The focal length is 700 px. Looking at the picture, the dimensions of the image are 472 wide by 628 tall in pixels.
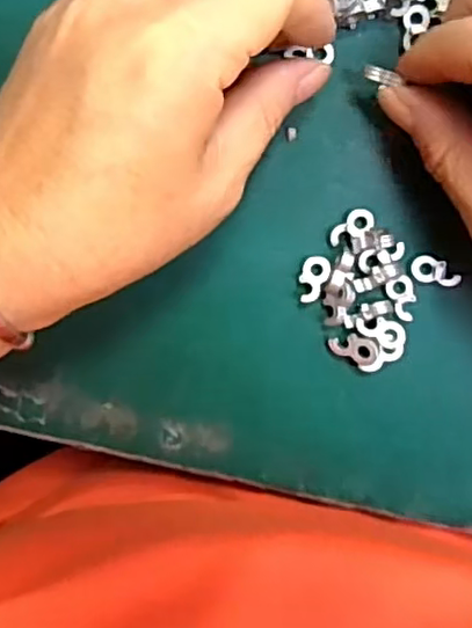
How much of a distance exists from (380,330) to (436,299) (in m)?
0.021

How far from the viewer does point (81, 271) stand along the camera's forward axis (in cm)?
17.0

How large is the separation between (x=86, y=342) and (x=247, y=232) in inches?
2.58

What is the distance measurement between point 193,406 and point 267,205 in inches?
2.85

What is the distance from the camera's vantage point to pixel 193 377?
0.246 metres

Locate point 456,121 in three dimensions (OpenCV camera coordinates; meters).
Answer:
(0.061, -0.055, 0.201)

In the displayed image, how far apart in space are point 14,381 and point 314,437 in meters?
0.103

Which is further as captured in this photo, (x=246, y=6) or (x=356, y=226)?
(x=356, y=226)

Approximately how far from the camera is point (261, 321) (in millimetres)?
243

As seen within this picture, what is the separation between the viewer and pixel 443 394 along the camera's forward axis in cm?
24.9

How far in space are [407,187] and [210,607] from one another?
137 millimetres

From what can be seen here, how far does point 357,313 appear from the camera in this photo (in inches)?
9.45

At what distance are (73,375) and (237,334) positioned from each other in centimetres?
5.7

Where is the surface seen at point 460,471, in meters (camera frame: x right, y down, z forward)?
(0.071, 0.049, 0.257)

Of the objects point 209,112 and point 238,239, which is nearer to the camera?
point 209,112

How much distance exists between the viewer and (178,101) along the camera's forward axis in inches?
6.04

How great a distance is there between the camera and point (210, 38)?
0.501ft

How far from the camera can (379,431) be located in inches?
9.91

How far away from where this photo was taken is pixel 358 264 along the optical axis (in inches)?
9.30

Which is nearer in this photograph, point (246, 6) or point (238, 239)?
point (246, 6)

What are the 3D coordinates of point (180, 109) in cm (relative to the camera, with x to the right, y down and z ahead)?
(-1.2, -4.7, 15.5)
